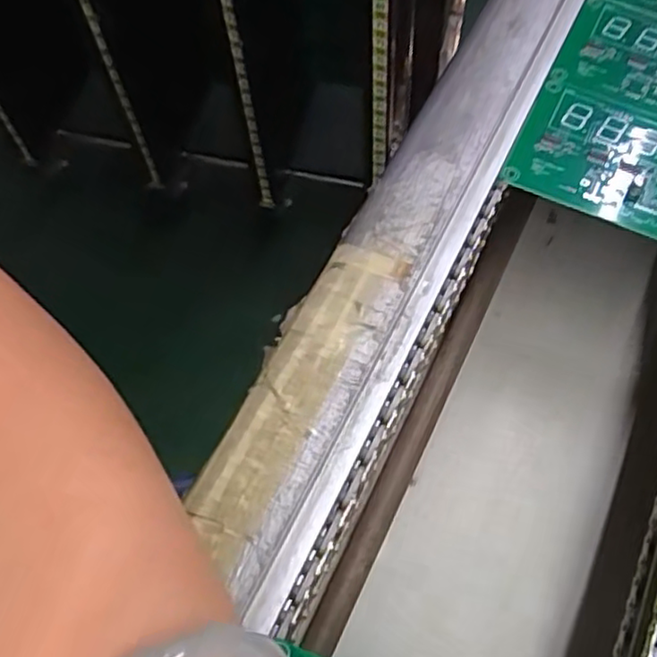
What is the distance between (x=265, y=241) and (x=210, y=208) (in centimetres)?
10.0

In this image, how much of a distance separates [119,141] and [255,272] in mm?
281

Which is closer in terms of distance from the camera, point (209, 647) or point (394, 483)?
point (209, 647)

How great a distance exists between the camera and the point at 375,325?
0.869 feet

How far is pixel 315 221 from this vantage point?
1087 millimetres

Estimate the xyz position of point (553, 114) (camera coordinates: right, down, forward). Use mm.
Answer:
(113, -107, 335)

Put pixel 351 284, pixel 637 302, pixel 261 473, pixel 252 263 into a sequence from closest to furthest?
pixel 261 473
pixel 351 284
pixel 637 302
pixel 252 263

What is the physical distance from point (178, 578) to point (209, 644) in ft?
0.07

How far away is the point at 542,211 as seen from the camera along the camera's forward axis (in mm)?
435

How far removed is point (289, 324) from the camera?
271mm

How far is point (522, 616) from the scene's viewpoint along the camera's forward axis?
0.31 metres

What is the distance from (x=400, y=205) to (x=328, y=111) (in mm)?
961

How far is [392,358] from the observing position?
0.26 metres

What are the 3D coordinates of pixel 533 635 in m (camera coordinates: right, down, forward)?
(0.102, 0.153, 0.309)

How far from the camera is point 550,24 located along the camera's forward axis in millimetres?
351

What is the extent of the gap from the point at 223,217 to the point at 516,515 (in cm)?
89.9

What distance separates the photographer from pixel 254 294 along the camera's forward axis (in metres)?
1.21

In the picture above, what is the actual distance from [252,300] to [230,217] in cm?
14.9

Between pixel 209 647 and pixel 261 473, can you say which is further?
pixel 261 473

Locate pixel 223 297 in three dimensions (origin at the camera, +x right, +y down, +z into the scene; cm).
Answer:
(-18.3, -5.1, 123.1)

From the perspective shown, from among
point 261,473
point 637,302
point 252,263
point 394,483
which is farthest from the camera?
point 252,263

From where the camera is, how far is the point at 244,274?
1.20 metres

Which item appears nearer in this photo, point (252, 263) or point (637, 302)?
point (637, 302)
